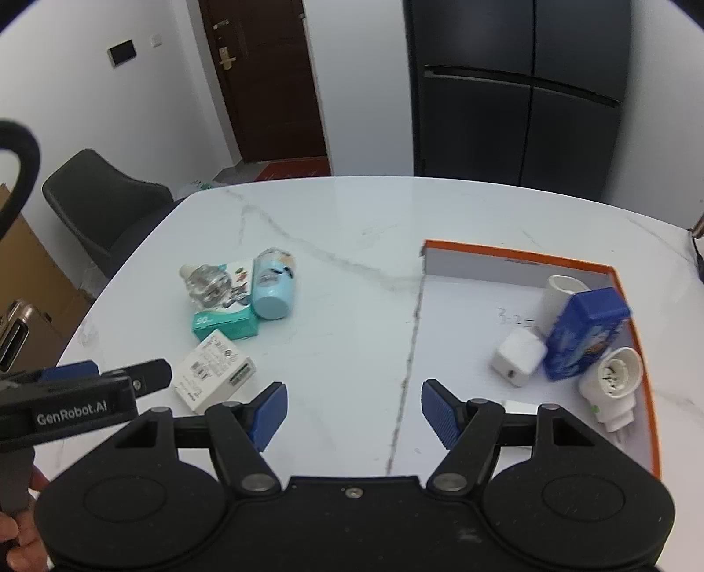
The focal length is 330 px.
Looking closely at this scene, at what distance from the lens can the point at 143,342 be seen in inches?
14.19

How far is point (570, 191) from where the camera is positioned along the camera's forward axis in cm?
111.9

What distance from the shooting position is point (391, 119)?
1.09 metres

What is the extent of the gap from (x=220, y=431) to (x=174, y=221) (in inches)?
23.66

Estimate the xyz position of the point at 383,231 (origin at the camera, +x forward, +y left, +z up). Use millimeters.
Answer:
(437, -39, 105)

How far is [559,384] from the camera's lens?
0.856 ft

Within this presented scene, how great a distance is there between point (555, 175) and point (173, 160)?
212.0 cm

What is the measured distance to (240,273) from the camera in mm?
369

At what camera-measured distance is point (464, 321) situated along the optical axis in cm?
32.3

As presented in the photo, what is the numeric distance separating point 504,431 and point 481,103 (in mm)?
1254

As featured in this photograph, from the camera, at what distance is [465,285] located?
353mm

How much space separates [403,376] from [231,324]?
180 millimetres

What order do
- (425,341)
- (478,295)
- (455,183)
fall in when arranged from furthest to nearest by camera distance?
(455,183) > (478,295) > (425,341)

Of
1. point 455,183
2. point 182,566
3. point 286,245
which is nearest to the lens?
point 182,566

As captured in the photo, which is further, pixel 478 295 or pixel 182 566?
pixel 478 295

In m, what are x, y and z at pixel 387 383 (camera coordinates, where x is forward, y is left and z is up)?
(0.292, -0.031, -0.068)

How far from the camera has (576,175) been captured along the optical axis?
105.4cm

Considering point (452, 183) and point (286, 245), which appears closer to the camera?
point (286, 245)

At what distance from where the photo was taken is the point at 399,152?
3.916ft

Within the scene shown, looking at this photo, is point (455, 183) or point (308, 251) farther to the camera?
point (455, 183)

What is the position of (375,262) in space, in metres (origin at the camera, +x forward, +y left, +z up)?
(0.398, -0.026, 0.056)

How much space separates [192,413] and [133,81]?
1990mm

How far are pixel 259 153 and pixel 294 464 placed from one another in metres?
2.51
